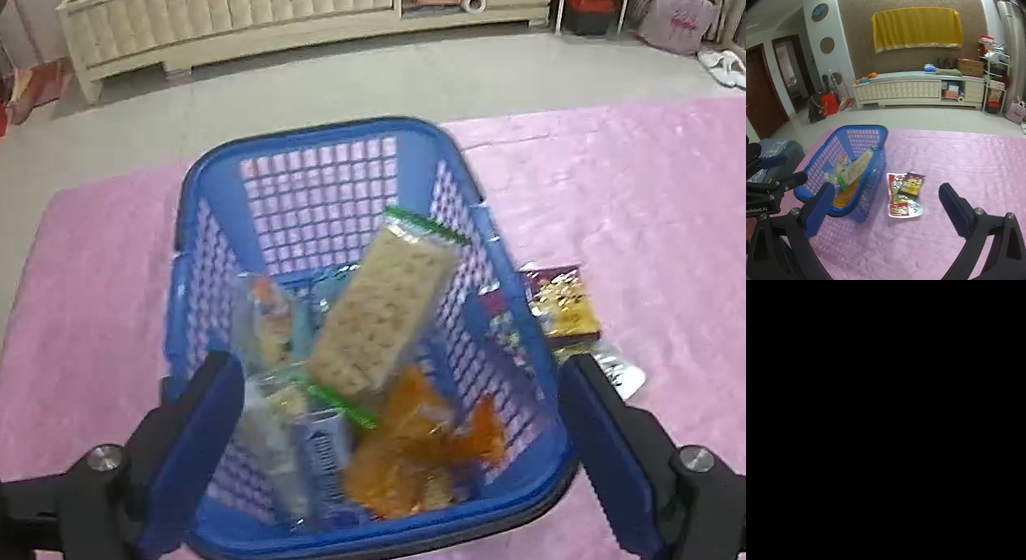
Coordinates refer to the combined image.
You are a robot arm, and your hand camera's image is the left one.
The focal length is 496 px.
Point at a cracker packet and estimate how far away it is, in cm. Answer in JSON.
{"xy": [381, 310], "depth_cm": 28.5}
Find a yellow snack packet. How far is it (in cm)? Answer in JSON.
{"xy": [564, 307], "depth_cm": 34.4}
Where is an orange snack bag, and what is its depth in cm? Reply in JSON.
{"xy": [421, 458], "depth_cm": 26.1}
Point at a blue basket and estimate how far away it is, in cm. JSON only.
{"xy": [308, 149], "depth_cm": 32.3}
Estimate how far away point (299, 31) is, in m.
1.474
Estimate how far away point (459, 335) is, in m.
0.305
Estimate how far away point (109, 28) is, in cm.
125.9
